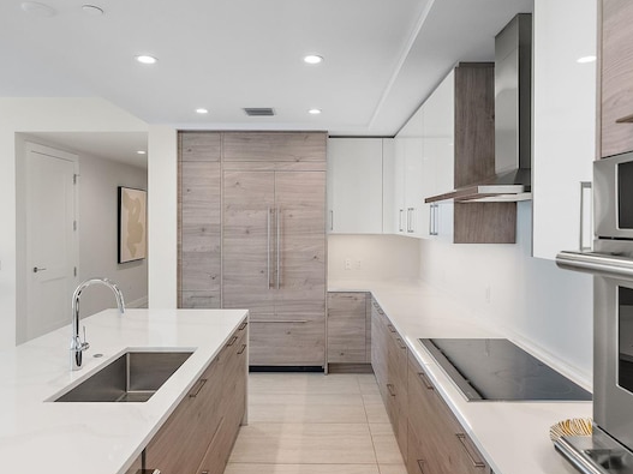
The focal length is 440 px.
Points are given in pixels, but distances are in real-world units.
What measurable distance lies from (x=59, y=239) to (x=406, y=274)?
13.3ft

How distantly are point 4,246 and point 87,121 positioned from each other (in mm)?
1501

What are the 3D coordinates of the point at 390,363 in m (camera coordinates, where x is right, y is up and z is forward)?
(0.52, -0.87, 3.07)

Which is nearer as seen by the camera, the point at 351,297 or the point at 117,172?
the point at 351,297

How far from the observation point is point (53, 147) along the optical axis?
504 cm

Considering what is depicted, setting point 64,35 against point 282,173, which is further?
point 282,173

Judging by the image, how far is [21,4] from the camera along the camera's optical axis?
1936mm

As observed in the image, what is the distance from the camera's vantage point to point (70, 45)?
2.37 m

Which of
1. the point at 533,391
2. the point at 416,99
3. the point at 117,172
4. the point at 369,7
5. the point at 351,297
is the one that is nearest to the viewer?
the point at 533,391

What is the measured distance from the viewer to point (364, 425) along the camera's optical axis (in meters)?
3.27

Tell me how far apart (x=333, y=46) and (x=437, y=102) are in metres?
0.77

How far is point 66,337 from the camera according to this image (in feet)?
7.79

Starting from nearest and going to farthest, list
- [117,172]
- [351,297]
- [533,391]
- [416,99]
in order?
[533,391] < [416,99] < [351,297] < [117,172]

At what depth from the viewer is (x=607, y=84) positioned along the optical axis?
97 cm

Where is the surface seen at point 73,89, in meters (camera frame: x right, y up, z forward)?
(-2.22, 1.35, 4.05)

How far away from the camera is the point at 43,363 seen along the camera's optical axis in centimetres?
193

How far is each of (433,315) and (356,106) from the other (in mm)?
1733

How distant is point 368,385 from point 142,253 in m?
5.01

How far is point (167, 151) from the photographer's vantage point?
4332 mm

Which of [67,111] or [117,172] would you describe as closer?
[67,111]

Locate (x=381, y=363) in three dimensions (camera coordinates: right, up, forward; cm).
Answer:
(53, -102, 358)

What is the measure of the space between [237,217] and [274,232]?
394 millimetres

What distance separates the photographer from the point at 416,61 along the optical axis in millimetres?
2425
